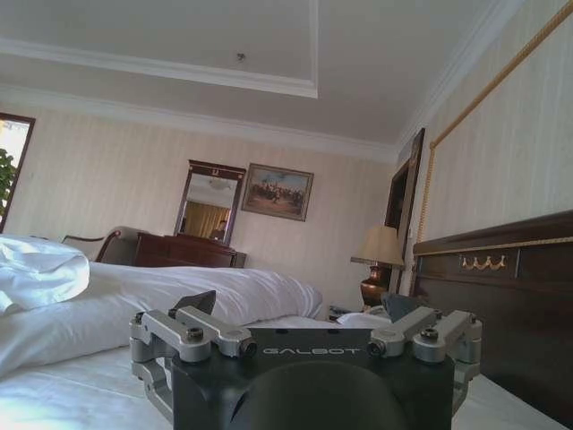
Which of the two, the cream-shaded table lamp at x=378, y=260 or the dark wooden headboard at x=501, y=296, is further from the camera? The cream-shaded table lamp
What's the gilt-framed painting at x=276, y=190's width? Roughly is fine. 0.8 m
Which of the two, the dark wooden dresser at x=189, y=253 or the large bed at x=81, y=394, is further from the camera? The dark wooden dresser
